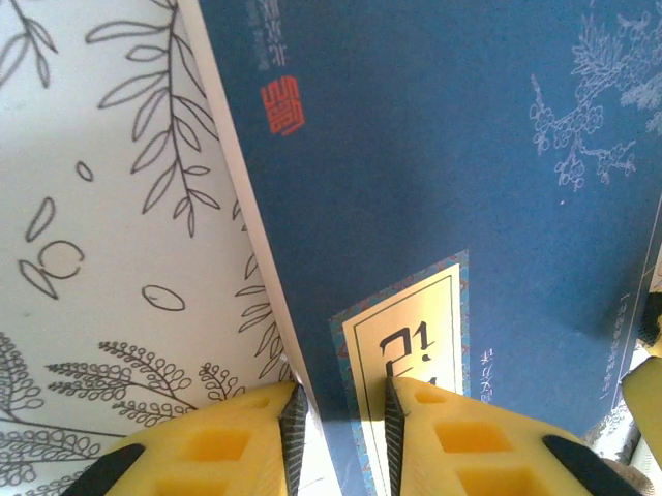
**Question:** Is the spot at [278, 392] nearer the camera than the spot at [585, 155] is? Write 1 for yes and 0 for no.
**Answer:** 1

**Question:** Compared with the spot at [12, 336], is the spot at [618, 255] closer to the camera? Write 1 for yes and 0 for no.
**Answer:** 0

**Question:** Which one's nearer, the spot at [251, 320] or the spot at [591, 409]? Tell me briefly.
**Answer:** The spot at [251, 320], it seems.

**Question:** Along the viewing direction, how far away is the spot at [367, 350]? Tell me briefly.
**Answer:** 8.9cm.

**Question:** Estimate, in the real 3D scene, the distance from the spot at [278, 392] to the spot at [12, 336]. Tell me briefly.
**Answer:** Around 4.6cm, point to point.

